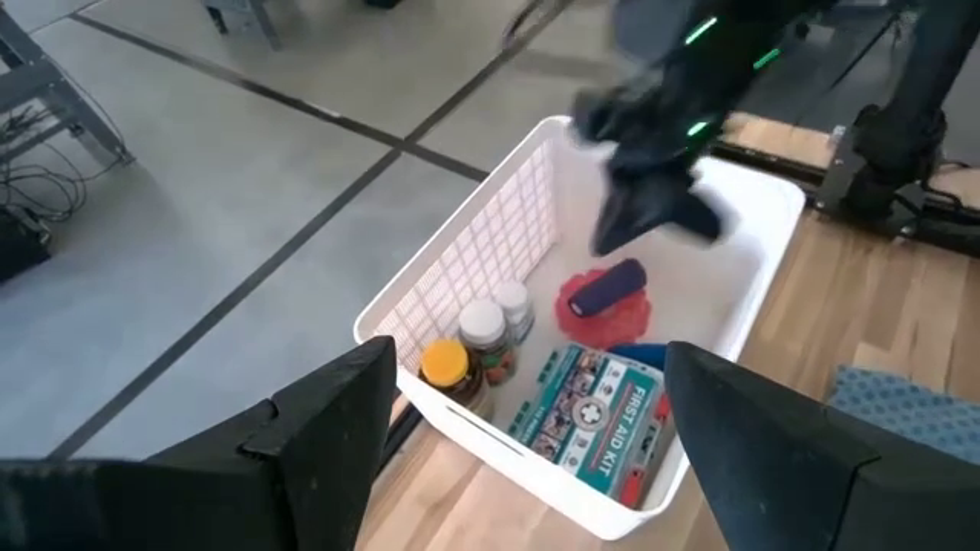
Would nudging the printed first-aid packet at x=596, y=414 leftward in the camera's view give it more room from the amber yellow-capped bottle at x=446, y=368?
no
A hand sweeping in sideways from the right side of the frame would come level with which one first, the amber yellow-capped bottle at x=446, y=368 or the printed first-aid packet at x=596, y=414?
the printed first-aid packet
